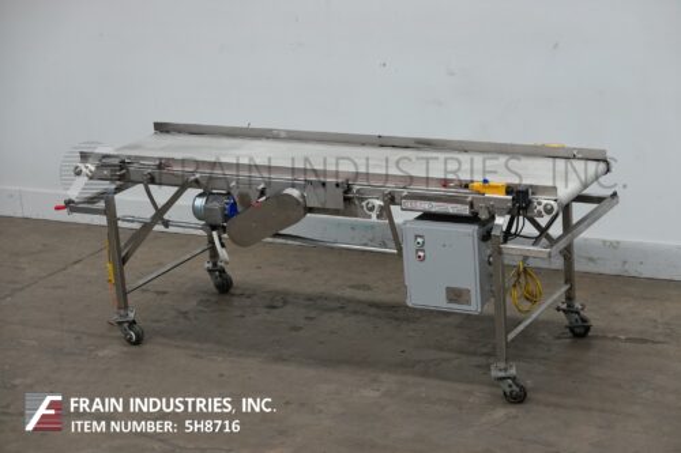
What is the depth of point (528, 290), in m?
6.100
